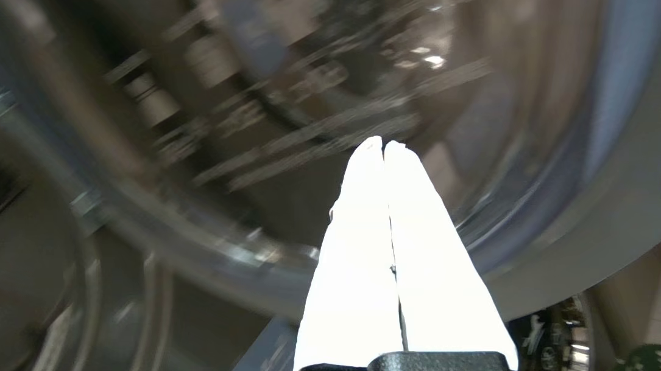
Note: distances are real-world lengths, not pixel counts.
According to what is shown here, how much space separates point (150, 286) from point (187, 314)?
2.22 inches

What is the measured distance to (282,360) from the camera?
0.560 meters

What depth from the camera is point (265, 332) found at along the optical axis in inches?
21.66

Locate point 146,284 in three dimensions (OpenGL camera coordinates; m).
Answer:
(-0.211, -0.114, -0.467)

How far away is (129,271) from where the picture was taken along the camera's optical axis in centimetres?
45.9

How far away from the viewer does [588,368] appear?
42.23 inches

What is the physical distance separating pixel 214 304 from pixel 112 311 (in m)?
0.113

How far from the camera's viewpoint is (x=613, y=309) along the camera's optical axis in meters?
1.194

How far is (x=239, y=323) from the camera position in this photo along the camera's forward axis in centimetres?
52.8

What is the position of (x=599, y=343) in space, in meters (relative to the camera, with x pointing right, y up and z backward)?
(0.794, -0.468, -1.139)

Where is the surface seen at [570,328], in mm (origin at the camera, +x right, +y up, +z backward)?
(662, -396, -1070)

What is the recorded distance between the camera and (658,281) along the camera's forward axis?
1472 millimetres

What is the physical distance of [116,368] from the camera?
44.4 centimetres

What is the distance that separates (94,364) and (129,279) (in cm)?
9.1

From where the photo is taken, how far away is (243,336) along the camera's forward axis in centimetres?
52.9
